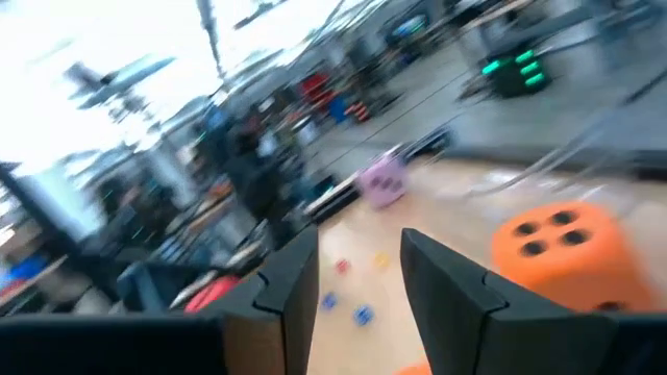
For the fingers to point right at the small blue die seen at column 365, row 314, the wrist-cam view says move down.
Laterally, the small blue die seen at column 365, row 314 lies away from the gripper tips by 1 in to the right.
